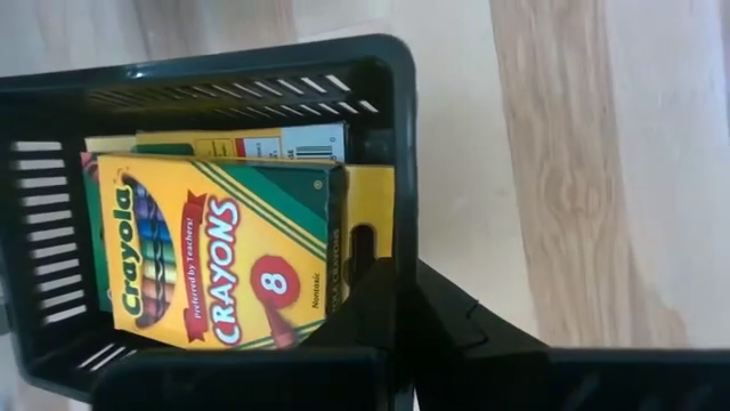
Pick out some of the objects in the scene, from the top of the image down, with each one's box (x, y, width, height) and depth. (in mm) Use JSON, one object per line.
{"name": "black plastic basket", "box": [0, 35, 417, 366], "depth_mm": 154}
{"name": "yellow crayon box", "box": [98, 154, 248, 194], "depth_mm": 125}

